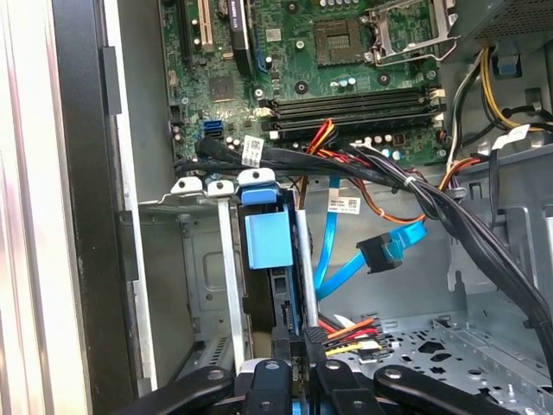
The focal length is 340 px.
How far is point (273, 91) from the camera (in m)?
0.307
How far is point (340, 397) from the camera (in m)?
0.091
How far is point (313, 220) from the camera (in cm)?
31.8
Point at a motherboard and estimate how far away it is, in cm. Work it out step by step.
Pixel: (263, 69)
Edge pixels: (168, 82), (439, 82)
Apparent size = 439 - 168 = 271 px
Actual size ≈ 24.3 cm
Depth = focal length * actual size / apparent size = 340 * 24.3 / 271 = 30.5 cm
